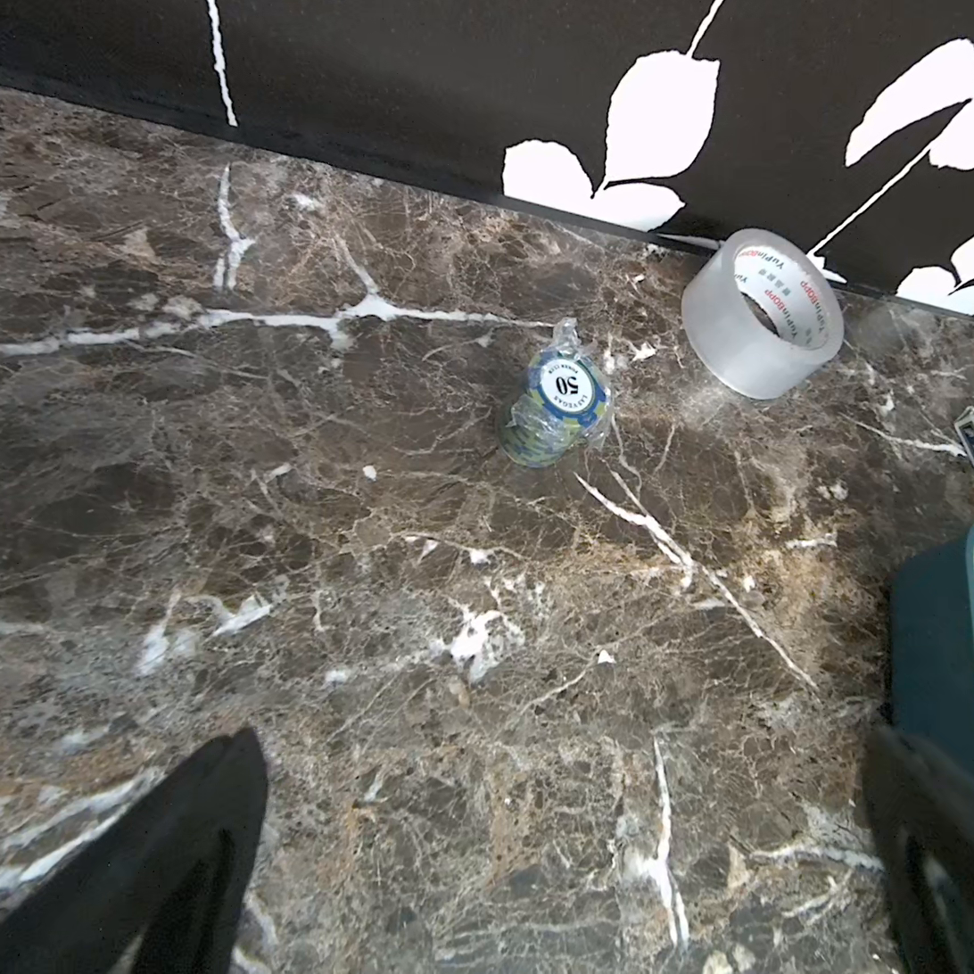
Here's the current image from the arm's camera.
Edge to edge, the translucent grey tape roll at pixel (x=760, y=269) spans 9.2 centimeters.
